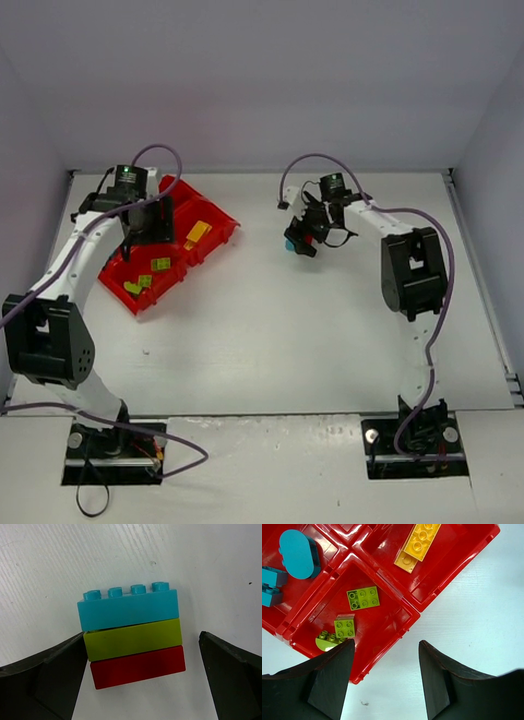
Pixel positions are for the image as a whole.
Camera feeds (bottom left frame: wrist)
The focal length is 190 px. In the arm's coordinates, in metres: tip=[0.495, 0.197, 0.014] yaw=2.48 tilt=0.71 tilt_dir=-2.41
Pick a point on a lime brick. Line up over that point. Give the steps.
Lime brick: at (133, 637)
Spot straight below the gripper: (143, 635)
Gap right in the picture ≈ -0.010 m
Gap up in the picture ≈ 0.005 m
Picture right, in the arm's axes = (cos(yaw), sin(yaw)) = (cos(2.48), sin(2.48)) = (-0.789, 0.614)
Picture up, in the arm's axes = (-sin(yaw), cos(yaw)) = (-0.614, -0.789)
Move = gap right * picture right + gap up * picture up = -0.010 * (-0.789, 0.614) + 0.005 * (-0.614, -0.789) = (0.005, -0.010) m
Goal = tip + move = (0.495, 0.197) + (0.005, -0.010) = (0.500, 0.187) m
Length of the move = sqrt(0.005^2 + (-0.010)^2) = 0.011 m
Lined up to begin with (within 0.02 m)? 0.011 < 0.02, so yes
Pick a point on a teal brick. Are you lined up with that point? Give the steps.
Teal brick: at (128, 609)
Spot straight below the gripper: (143, 635)
Gap right in the picture ≈ -0.013 m
Gap up in the picture ≈ 0.024 m
Picture right, in the arm's axes = (cos(yaw), sin(yaw)) = (cos(2.48), sin(2.48)) = (-0.789, 0.614)
Picture up, in the arm's axes = (-sin(yaw), cos(yaw)) = (-0.614, -0.789)
Move = gap right * picture right + gap up * picture up = -0.013 * (-0.789, 0.614) + 0.024 * (-0.614, -0.789) = (-0.004, -0.027) m
Goal = tip + move = (0.495, 0.197) + (-0.004, -0.027) = (0.491, 0.170) m
Length of the move = sqrt((-0.004)^2 + (-0.027)^2) = 0.027 m
Lined up (within 0.02 m)? 0.027 >= 0.02, so no
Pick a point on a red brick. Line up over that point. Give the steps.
Red brick: at (138, 667)
Spot straight below the gripper: (143, 635)
Gap right in the picture ≈ -0.007 m
Gap up in the picture ≈ -0.016 m
Picture right, in the arm's axes = (cos(yaw), sin(yaw)) = (cos(2.48), sin(2.48)) = (-0.789, 0.614)
Picture up, in the arm's axes = (-sin(yaw), cos(yaw)) = (-0.614, -0.789)
Move = gap right * picture right + gap up * picture up = -0.007 * (-0.789, 0.614) + (-0.016) * (-0.614, -0.789) = (0.015, 0.008) m
Goal = tip + move = (0.495, 0.197) + (0.015, 0.008) = (0.510, 0.205) m
Length of the move = sqrt(0.015^2 + 0.008^2) = 0.017 m
Lined up to begin with (within 0.02 m)? 0.017 < 0.02, so yes
